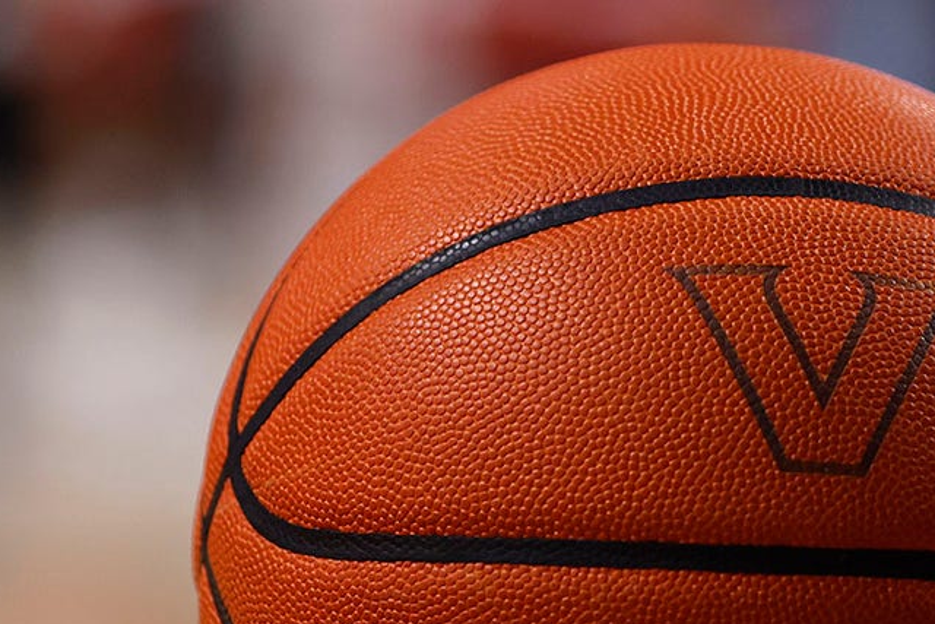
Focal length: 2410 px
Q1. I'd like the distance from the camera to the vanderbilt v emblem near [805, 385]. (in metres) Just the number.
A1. 0.548

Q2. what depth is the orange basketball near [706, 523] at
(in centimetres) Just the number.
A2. 54.5

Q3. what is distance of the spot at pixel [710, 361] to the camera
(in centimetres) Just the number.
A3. 54.8

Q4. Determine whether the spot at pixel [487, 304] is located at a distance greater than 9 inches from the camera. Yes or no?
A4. Yes.

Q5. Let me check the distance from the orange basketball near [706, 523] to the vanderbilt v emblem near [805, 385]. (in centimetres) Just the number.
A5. 3.9

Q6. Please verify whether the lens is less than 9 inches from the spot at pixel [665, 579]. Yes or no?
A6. No.

